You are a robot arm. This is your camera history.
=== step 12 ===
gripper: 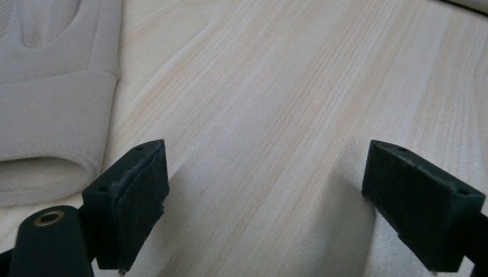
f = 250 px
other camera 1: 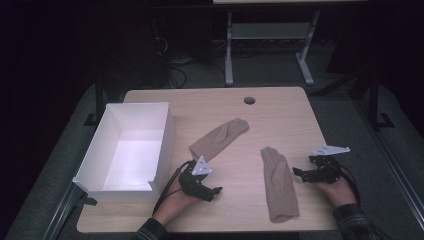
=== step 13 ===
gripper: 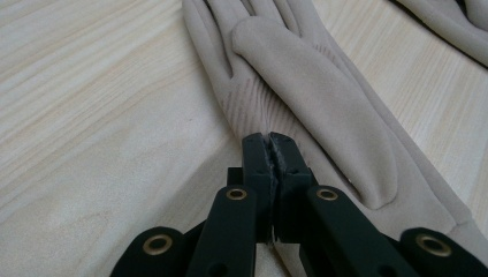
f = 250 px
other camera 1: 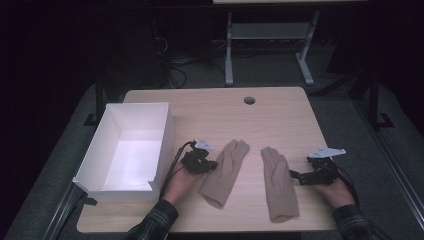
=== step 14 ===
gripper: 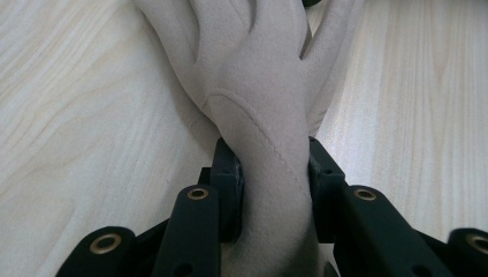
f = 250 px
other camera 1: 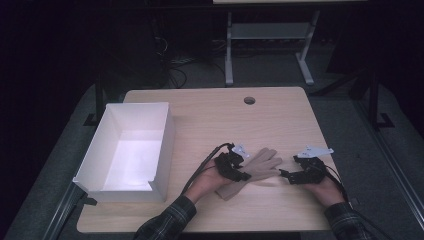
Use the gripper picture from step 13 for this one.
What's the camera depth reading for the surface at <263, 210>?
3.1 inches.

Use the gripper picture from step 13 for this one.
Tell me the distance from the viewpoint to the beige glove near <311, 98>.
It's 4.3 inches away.

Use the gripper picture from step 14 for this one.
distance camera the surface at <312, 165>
The surface at <312, 165> sits about 3.3 inches away.

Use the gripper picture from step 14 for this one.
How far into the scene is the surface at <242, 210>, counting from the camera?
Close to 3.2 inches.

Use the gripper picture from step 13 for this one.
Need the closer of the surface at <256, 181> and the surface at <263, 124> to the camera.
Closer: the surface at <256, 181>

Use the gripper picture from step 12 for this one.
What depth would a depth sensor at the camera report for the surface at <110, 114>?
Roughly 4.7 inches from the viewpoint.

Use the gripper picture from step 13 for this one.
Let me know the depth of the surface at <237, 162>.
It's about 4.4 inches away.

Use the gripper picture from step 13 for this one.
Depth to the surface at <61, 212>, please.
About 3.9 inches from the camera.

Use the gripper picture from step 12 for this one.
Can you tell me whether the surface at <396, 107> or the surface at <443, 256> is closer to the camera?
The surface at <443, 256> sits closer.

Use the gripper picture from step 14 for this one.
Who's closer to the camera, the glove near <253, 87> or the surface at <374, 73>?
Pretty sure it's the glove near <253, 87>.

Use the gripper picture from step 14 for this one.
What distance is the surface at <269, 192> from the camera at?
It's roughly 3.1 inches from the lens.

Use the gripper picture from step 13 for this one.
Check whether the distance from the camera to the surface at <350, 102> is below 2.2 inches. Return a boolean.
false

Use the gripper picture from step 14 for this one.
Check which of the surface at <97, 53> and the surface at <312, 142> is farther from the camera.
The surface at <97, 53>, by depth.

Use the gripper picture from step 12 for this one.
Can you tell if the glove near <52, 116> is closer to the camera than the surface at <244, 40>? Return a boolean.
true

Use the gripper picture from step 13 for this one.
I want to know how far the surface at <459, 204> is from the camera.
Approximately 4.2 inches.

